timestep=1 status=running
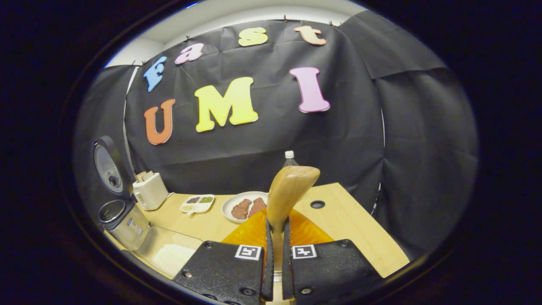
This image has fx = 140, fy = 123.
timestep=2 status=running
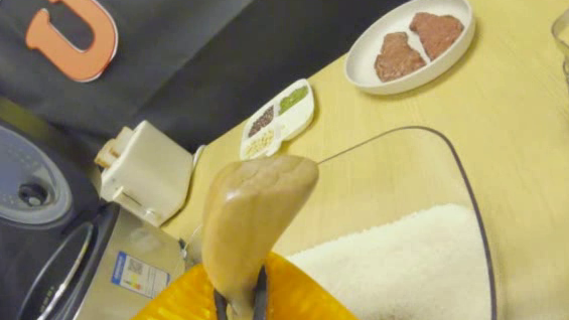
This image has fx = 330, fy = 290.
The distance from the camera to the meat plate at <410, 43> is 17.5 inches.
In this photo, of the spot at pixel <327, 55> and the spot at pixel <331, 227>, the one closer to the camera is the spot at pixel <331, 227>.
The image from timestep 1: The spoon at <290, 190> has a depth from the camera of 3.4 inches.
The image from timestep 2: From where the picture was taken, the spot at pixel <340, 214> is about 13.5 inches away.
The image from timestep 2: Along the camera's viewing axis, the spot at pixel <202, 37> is 25.0 inches out.
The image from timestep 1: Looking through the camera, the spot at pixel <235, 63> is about 22.9 inches away.
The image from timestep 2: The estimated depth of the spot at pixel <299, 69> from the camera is 26.4 inches.
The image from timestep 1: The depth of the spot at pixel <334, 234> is 10.6 inches.
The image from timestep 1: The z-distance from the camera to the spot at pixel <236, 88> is 24.2 inches.
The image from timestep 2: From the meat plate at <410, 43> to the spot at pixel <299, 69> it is 11.1 inches.
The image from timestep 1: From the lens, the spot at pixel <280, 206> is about 3.7 inches away.
